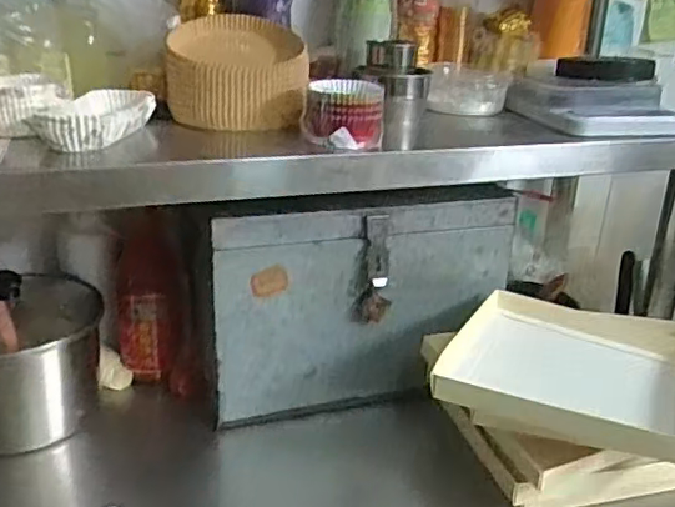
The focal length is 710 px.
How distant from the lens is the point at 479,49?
936 mm

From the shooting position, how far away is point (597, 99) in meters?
0.814

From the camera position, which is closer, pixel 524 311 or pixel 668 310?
pixel 524 311

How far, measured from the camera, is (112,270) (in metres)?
0.833

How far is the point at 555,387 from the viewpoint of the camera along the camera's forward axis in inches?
27.89

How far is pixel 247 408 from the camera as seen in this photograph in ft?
2.591

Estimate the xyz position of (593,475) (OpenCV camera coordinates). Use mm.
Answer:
(241, 209, 672)

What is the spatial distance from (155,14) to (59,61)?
12.1 cm

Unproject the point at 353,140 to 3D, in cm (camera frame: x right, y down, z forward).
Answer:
(1.6, -10.8, 68.2)

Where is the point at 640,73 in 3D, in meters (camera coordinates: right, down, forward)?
(0.352, -0.209, 0.828)

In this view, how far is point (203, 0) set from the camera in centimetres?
81.7

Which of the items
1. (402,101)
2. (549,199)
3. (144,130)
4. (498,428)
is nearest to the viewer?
(498,428)

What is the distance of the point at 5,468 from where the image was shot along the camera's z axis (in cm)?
79.1

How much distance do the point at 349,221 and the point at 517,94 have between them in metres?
0.300

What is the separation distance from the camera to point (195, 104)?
72.2cm

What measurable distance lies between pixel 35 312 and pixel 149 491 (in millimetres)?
262

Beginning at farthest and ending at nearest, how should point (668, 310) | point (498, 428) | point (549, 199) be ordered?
point (549, 199), point (668, 310), point (498, 428)

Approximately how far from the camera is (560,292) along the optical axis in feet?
3.403

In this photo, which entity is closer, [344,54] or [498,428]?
[498,428]

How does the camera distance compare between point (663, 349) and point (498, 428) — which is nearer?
point (498, 428)

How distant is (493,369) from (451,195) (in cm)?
19.1

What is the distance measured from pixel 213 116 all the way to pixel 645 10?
0.698 metres

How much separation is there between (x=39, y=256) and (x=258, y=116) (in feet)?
1.257
